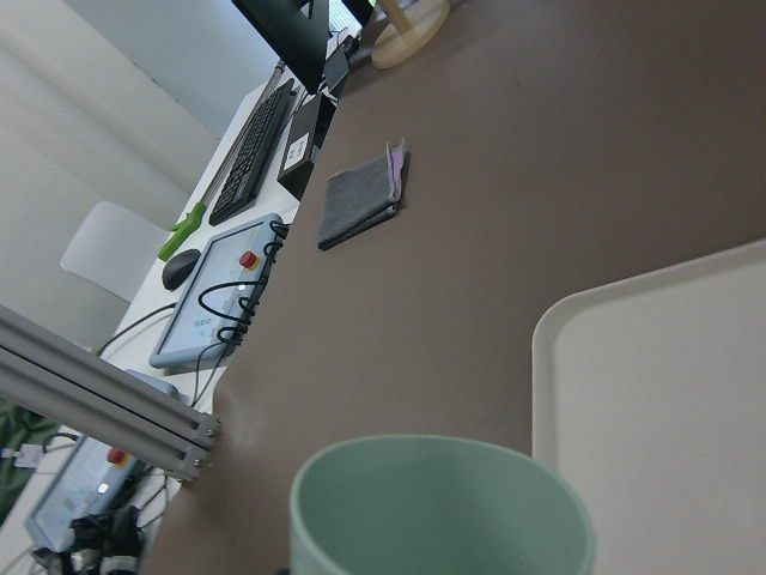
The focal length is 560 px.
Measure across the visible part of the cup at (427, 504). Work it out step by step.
Physical size ≈ 7.6 cm
Endpoints: (290, 504), (581, 504)
Size in pixels = 581 - 290 = 291 px
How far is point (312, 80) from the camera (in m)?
0.920
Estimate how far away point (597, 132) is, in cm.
49.6
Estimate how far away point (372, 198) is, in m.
0.652
